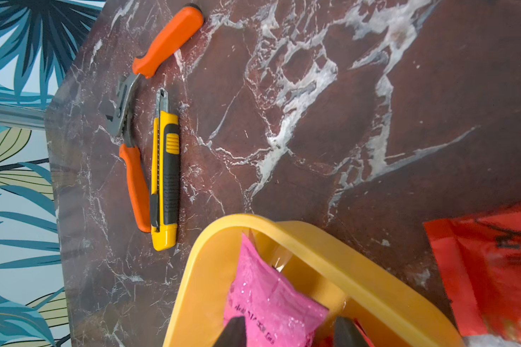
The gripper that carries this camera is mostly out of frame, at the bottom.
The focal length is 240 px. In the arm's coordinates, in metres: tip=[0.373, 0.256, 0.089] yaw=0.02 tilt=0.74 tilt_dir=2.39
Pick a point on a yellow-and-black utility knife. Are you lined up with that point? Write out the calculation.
Yellow-and-black utility knife: at (165, 126)
Where the gripper would land if it went straight down: (306, 315)
Error right in the picture ≈ -0.184 m
Error up in the picture ≈ 0.117 m
Picture right, in the arm's axes = (cos(yaw), sin(yaw)) = (cos(0.02), sin(0.02)) = (1.000, 0.020)
Picture up, in the arm's axes = (-sin(yaw), cos(yaw)) = (-0.020, 1.000)
Move = error right × picture right + error up × picture up = -0.184 × (1.000, 0.020) + 0.117 × (-0.020, 1.000) = (-0.186, 0.113) m
Target = tip + move = (0.373, 0.256) + (-0.186, 0.113) = (0.187, 0.369) m
Distance to move = √((-0.186)² + 0.113²) = 0.218 m
Lined up (within 0.02 m)? 0.218 ≥ 0.02, so no
